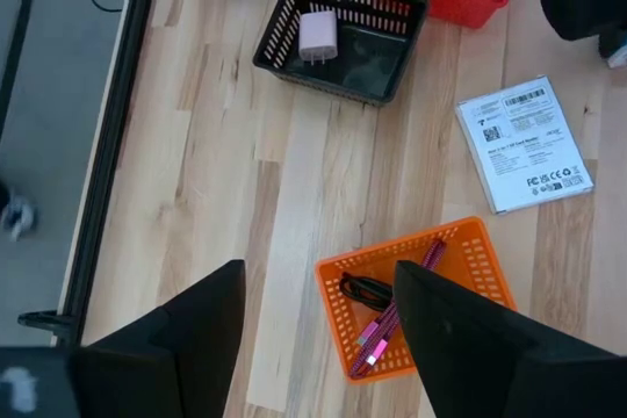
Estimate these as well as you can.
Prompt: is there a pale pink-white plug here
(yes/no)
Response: yes

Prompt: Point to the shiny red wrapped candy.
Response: no shiny red wrapped candy in this image

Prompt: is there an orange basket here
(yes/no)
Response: yes

